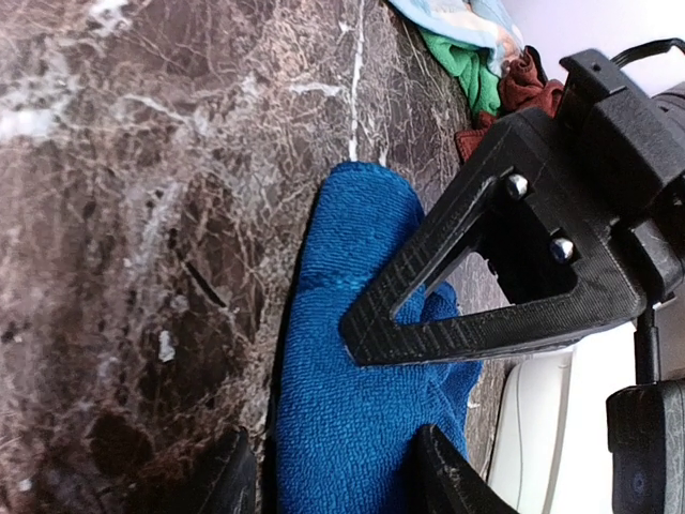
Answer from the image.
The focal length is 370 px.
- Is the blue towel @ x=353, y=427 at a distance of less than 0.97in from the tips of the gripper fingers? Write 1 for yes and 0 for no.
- 1
